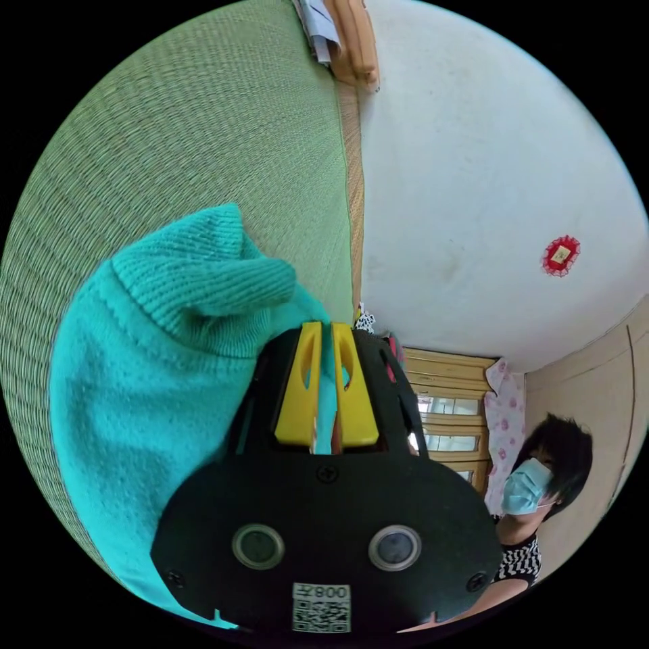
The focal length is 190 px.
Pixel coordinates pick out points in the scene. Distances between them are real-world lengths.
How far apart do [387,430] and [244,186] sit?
0.553ft

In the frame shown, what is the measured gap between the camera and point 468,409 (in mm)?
1518

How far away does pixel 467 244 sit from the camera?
2.310 ft

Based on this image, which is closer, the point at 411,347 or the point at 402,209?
the point at 402,209

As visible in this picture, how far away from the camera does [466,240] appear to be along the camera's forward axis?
688mm

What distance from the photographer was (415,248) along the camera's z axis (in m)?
0.832

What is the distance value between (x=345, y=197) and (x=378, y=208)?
1.319 ft

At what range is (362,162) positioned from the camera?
52.8 centimetres

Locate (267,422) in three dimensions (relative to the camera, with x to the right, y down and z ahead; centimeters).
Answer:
(-2.3, 3.5, 6.6)

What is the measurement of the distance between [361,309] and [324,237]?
3.105 feet

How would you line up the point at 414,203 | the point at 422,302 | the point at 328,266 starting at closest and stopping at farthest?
the point at 328,266 < the point at 414,203 < the point at 422,302

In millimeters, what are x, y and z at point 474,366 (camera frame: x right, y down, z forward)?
(1560, 378, 1660)

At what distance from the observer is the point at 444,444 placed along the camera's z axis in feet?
4.714

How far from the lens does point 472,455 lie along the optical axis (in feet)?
4.334

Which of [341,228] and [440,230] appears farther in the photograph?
[440,230]

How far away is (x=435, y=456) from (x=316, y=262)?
2.004 metres

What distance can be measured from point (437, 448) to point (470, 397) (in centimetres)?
61.3

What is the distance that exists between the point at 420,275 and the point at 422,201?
1.491 feet

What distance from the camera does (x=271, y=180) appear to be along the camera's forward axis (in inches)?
5.18

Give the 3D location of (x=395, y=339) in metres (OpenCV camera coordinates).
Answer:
(0.570, 0.071, 1.563)

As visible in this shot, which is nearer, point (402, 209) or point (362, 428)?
point (362, 428)

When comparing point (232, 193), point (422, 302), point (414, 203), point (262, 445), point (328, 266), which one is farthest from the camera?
point (422, 302)

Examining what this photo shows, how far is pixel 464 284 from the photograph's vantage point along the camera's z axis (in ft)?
3.065
